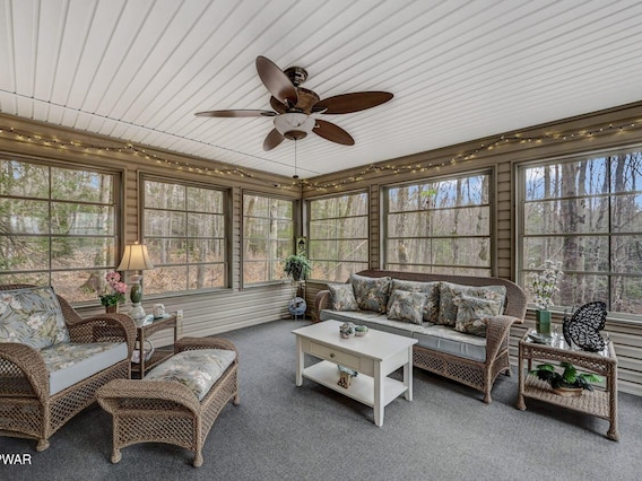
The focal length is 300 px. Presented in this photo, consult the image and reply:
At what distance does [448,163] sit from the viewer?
4268mm

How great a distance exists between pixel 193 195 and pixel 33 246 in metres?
2.04

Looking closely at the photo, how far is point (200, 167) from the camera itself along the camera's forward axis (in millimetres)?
4675

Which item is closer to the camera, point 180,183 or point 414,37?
point 414,37

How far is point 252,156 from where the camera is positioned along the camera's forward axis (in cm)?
460

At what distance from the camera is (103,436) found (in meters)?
2.19

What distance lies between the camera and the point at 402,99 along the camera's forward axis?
2.88m

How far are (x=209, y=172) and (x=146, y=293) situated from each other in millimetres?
2058

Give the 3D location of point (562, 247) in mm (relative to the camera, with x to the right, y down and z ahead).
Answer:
(2750, 85, 3578)

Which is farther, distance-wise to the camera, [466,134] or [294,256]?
[294,256]

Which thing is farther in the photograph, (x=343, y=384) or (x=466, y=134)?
(x=466, y=134)

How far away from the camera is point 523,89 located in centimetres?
274

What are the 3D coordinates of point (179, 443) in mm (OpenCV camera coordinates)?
(-935, 1333, 1954)

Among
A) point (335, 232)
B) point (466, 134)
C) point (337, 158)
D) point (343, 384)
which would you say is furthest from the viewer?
point (335, 232)

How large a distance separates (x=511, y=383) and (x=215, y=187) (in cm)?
473

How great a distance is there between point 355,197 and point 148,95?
11.7 ft

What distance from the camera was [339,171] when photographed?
18.2 feet

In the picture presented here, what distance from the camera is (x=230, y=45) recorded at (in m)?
2.06

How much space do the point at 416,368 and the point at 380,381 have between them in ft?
4.73

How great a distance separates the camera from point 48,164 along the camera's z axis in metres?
3.43

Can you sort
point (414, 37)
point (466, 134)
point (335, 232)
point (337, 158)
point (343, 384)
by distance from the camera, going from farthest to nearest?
point (335, 232), point (337, 158), point (466, 134), point (343, 384), point (414, 37)

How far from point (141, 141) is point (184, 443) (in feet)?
12.1

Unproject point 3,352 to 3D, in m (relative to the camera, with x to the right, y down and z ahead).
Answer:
(-2.13, 0.76, 1.95)
